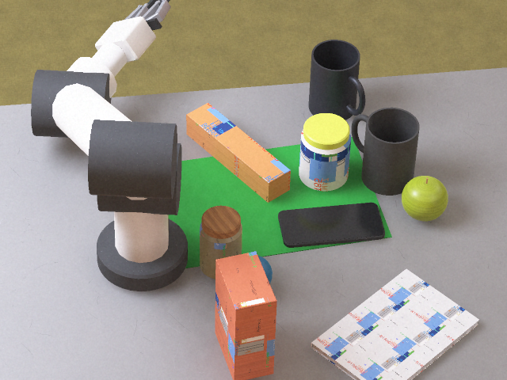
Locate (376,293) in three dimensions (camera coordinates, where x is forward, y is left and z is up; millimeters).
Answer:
(2676, -181, -152)

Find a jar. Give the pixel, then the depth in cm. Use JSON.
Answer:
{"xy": [219, 237], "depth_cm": 263.3}

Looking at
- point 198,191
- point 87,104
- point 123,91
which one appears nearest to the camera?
point 87,104

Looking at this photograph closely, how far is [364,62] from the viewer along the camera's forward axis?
420.3 centimetres

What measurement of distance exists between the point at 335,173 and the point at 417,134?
14.1 centimetres

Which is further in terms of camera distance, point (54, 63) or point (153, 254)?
point (54, 63)

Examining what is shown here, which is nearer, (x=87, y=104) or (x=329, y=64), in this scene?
(x=87, y=104)

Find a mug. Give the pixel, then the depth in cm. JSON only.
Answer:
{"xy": [335, 79], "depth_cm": 288.9}

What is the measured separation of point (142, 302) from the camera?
2.668 meters

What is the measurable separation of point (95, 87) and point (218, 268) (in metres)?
0.425

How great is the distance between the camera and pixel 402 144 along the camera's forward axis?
276.1cm

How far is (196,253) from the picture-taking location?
2.738 m

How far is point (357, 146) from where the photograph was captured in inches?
112.90

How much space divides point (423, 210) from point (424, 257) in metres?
0.072

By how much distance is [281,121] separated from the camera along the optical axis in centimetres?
295.3

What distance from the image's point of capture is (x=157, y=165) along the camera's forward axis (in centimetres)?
243.1

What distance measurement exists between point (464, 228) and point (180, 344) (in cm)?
49.1

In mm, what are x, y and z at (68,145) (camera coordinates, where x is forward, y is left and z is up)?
(2902, 294, 71)

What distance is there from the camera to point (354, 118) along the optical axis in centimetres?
283.9
